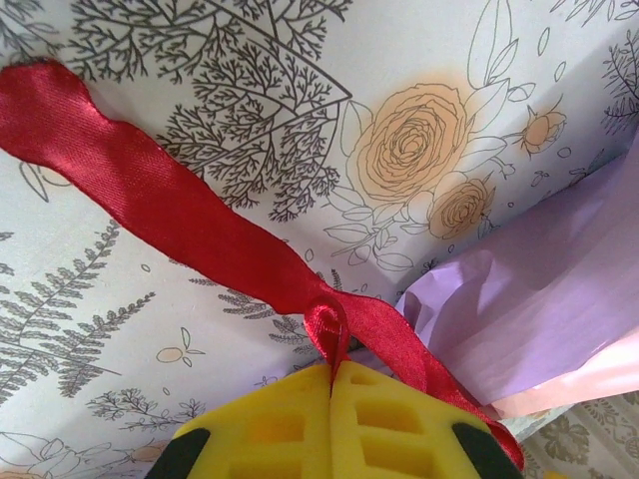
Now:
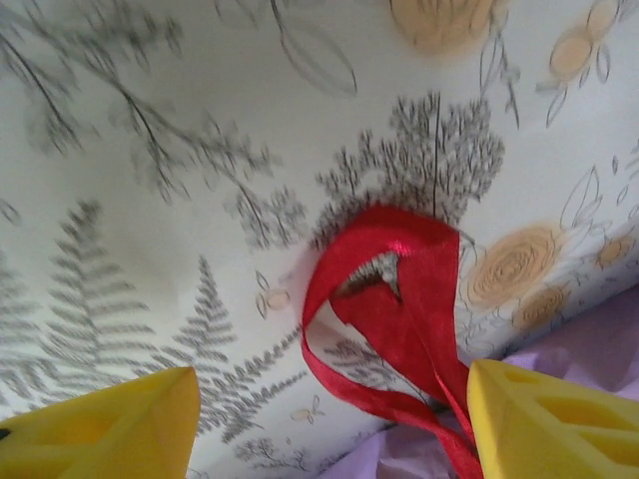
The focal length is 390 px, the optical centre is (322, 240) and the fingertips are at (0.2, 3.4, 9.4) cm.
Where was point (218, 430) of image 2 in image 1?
[48, 379]
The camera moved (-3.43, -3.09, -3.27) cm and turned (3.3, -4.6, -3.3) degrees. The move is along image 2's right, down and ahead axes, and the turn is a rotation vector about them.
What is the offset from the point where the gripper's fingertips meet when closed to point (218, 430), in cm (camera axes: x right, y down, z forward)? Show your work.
In image 1: (48, 379)
Lens distortion: small
Without the rotation = (48, 379) rotated by (-3.3, 4.6, 3.3) degrees = (80, 382)
Disparity in x = 80 - 218 = -138 px
Pixels from centre = 80 - 322 = -242 px
Depth = (focal length × move right - pixels from centre × move ahead) / disparity = (390 × (-3.43) - (-242) × (-3.27)) / (-138) = (-1337.7 - 791.34) / (-138) = -2129.04 / (-138) = 15.4 cm
Right of the camera = (x - centre x) × depth / focal length = (218 - 322) × 15.4 / 390 = -4.1 cm
Down from the camera = (y - centre y) × depth / focal length = (430 - 240) × 15.4 / 390 = 7.5 cm
From the fingertips = (right, down, depth) - fingertips = (-4.1, 7.5, 15.4) - (0.2, 3.4, 9.4) = (-4.3, 4.1, 6.0) cm
Would the fingertips close on that exact spot? no
